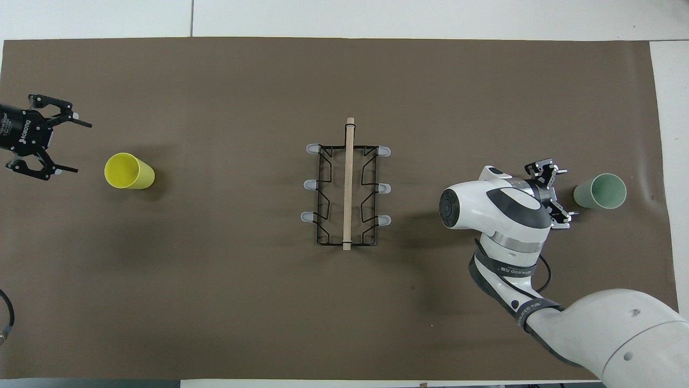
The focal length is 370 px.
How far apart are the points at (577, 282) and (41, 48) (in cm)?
140.0
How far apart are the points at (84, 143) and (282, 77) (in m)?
0.494
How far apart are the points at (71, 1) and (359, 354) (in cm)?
110.5
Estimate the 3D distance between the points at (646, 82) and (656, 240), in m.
0.376
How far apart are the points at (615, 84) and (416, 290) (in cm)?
68.6
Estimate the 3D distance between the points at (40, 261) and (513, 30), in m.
1.242
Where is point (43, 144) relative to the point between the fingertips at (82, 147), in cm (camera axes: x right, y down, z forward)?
-2.2, 0.3, -6.6
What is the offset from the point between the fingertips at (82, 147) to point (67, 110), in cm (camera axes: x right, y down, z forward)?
0.1, -6.4, -4.3
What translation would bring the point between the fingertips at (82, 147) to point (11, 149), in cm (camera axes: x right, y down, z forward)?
-4.8, 1.5, -10.2
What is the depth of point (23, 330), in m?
0.817
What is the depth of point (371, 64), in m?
0.891
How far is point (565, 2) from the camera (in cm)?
91.9
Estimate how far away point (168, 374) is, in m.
0.806
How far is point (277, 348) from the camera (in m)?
0.817
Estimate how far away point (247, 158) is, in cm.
87.3
